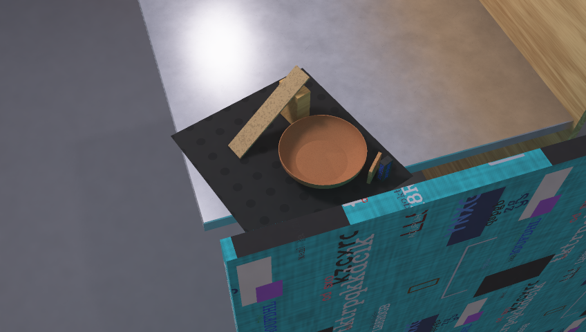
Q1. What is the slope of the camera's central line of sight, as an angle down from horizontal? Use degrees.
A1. around 54°

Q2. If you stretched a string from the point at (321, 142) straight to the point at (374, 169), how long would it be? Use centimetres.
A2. around 12.7 centimetres

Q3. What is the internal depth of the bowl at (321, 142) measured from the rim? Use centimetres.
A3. around 3.8 centimetres

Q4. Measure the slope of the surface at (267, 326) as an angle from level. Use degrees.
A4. around 90°

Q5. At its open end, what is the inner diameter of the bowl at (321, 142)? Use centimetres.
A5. around 16.6 centimetres

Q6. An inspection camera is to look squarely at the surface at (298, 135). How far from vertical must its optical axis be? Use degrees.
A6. around 38°

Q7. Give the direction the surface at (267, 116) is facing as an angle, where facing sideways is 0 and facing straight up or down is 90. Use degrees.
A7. around 55°

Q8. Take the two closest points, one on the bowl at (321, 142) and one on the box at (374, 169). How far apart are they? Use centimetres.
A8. around 1.3 centimetres

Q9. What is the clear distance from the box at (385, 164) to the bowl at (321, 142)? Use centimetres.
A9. around 2.6 centimetres

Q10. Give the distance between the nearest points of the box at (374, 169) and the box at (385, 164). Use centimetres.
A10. around 0.5 centimetres

